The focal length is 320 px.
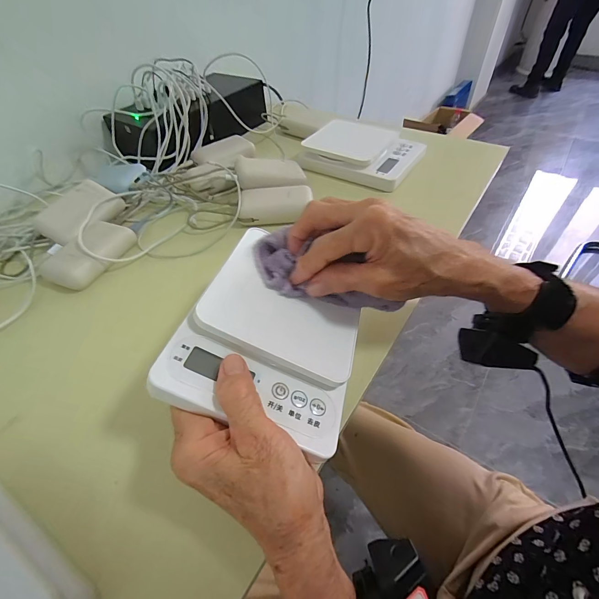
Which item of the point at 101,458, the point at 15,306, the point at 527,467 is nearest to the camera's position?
the point at 101,458

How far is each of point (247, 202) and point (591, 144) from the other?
2636mm

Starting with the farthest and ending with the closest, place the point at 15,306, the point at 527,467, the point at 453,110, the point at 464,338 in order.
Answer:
the point at 453,110, the point at 527,467, the point at 15,306, the point at 464,338

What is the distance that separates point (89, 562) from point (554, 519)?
1.459ft

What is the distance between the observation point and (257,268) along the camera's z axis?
27.1cm

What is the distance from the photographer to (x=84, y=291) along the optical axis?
377 mm

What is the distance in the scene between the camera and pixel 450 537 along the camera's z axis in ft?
1.28

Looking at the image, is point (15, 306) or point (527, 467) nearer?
point (15, 306)

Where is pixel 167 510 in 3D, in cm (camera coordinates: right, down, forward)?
(-9.3, 14.8, 22.3)

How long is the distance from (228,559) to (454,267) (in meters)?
0.25

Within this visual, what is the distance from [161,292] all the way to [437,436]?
2.992ft

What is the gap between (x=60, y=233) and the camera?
0.42 metres

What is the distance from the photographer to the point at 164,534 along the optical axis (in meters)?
0.21

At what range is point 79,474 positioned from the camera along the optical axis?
0.782 feet

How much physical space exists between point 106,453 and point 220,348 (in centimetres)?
12.6

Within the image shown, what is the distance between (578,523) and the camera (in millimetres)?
245

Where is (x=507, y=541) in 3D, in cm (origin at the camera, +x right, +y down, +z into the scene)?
(22.5, 26.1, 34.4)

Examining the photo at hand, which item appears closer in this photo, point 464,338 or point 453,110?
point 464,338

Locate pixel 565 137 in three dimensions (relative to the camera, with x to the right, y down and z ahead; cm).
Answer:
(177.2, -107.7, 211.8)

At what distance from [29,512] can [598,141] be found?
3009 mm

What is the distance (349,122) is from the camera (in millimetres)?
562

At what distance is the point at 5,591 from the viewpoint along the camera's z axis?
17.6 cm

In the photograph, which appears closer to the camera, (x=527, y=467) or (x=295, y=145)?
(x=295, y=145)
